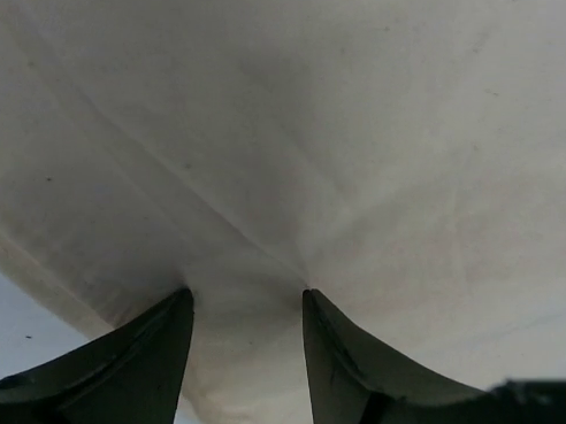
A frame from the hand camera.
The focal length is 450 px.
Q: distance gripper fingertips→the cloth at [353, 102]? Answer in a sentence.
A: From the end effector fingertips to the cloth at [353, 102] it is 71 mm.
